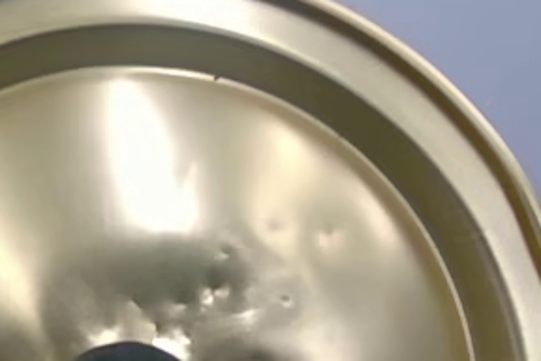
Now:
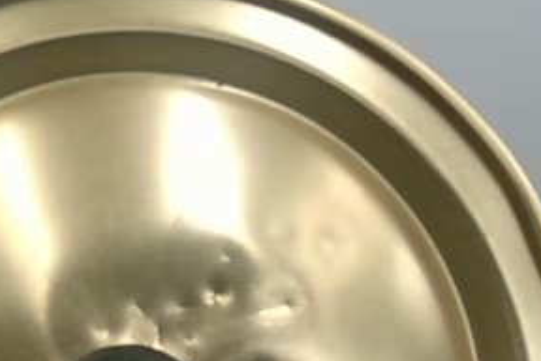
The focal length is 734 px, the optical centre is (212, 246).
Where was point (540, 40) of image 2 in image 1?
out of view
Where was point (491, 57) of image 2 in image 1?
out of view
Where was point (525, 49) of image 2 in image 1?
out of view
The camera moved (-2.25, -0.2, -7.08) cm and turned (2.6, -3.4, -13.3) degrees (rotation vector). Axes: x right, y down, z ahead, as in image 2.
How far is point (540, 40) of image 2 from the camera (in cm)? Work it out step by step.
In image 1: out of view, so can't triangulate
Depth by eye ≈ 38.2 cm
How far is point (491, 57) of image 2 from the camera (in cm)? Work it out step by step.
In image 1: out of view, so can't triangulate
Depth by eye ≈ 38.2 cm
